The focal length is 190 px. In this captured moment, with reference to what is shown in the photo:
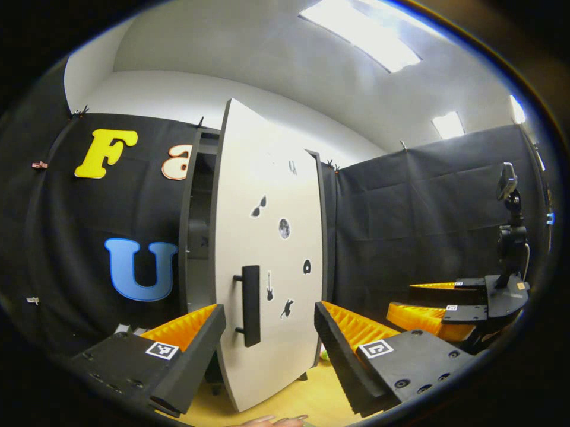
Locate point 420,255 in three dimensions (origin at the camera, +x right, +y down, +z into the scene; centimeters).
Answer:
(93.3, 31.9, 103.4)

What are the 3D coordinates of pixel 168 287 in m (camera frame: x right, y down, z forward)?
(-0.526, 0.390, 0.695)

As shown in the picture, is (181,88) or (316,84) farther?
(316,84)

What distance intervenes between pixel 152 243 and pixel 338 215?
1.179 m

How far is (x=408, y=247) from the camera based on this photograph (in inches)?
40.54

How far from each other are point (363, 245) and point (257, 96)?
1.519 meters

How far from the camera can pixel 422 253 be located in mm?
1040

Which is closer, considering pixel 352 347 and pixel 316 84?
pixel 352 347

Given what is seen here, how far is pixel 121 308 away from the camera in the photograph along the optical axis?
51.3cm

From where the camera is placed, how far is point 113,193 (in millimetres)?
618

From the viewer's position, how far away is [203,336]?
0.278 feet

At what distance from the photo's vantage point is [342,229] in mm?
1290

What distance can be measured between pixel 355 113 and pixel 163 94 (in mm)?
1655

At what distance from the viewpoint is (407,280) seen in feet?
3.230

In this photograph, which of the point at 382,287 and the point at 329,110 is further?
the point at 329,110

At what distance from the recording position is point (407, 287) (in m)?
0.974

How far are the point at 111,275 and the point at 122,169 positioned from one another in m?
0.586
